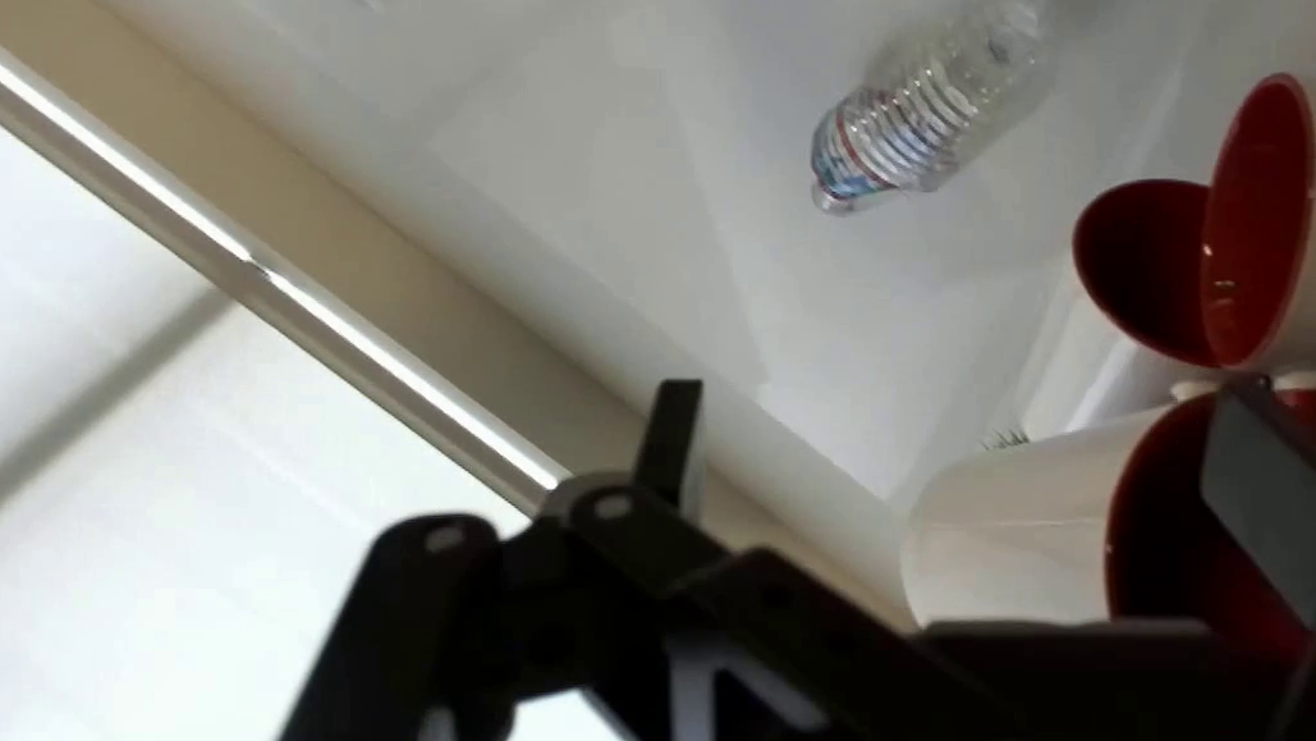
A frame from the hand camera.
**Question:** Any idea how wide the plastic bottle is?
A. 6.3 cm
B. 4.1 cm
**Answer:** A. 6.3 cm

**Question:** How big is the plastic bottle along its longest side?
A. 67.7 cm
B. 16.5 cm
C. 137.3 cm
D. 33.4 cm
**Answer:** B. 16.5 cm

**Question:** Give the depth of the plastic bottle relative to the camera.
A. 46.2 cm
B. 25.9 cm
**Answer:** A. 46.2 cm

